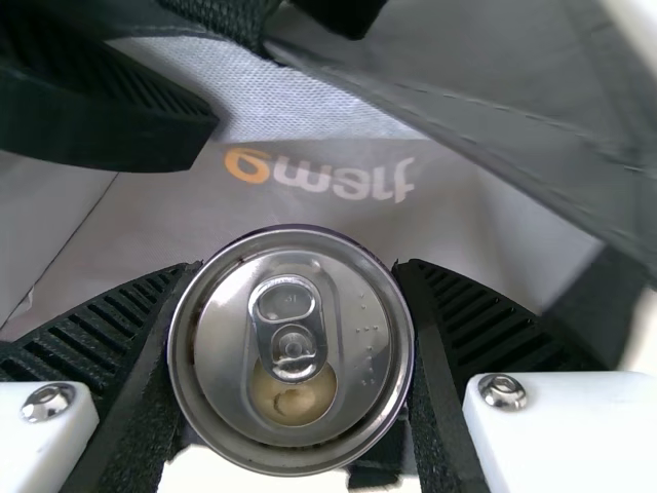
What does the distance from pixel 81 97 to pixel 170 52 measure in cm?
3.3

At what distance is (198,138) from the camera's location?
127 mm

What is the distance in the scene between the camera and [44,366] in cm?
7.5

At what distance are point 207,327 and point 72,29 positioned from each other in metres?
0.090

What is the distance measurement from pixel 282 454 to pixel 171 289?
0.048 m

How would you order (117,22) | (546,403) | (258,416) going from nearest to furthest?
1. (546,403)
2. (258,416)
3. (117,22)

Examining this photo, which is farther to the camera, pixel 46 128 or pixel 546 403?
pixel 46 128

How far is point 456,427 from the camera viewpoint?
0.065 metres

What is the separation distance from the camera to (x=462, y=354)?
0.079 m

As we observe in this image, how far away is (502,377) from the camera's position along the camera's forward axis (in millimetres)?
66

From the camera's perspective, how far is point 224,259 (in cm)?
9.2

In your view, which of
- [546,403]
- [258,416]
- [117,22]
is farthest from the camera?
[117,22]

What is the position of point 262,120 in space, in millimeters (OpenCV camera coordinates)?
(-22, -41, 132)

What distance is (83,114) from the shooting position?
0.098 m

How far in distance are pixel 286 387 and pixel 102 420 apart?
0.118 ft

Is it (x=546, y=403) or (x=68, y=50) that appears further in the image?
(x=68, y=50)

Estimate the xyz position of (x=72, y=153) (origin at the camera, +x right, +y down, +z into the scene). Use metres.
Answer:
(-0.066, -0.024, 0.103)

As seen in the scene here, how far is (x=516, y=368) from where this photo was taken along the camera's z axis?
0.245 feet

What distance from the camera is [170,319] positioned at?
9.4cm

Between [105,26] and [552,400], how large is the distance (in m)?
0.138

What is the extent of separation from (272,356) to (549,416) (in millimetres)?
53

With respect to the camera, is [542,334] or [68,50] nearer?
[542,334]

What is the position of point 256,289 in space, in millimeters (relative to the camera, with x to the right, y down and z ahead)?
(-16, 10, 90)
